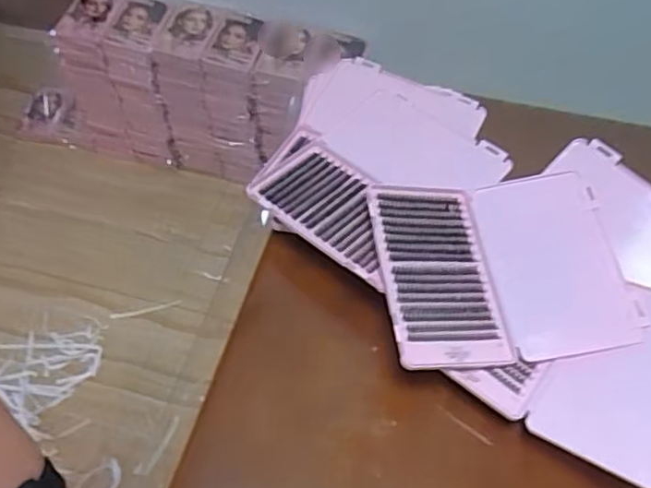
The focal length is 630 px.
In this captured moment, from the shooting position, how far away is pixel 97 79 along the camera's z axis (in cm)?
159.4

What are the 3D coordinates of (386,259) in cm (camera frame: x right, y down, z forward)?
(5.4, 1.4, 56.5)

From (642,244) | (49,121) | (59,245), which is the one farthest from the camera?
(49,121)

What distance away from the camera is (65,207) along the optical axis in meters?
1.730

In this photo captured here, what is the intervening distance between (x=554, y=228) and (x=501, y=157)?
0.106 meters

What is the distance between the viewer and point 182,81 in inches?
58.76

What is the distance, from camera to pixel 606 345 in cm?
54.4

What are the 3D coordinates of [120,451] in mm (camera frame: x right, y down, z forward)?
(-432, 438, 1350)

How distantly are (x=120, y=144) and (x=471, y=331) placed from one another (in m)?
1.457

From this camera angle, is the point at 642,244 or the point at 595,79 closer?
the point at 642,244

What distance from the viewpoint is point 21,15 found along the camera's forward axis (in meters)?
2.355

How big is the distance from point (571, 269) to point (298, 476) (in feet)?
1.011

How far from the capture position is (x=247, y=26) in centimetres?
152.8

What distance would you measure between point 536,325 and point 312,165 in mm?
272

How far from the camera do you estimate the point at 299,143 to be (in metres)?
0.691

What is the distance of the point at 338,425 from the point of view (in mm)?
567

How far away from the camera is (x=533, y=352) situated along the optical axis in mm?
551

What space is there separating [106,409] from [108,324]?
0.206m

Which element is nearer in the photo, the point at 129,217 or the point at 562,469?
the point at 562,469

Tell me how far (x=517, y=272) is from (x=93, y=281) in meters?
1.276

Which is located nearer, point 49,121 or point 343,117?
point 343,117

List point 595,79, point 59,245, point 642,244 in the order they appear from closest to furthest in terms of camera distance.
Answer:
point 642,244, point 595,79, point 59,245

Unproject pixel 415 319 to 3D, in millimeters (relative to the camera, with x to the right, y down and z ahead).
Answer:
(77, 64, 542)
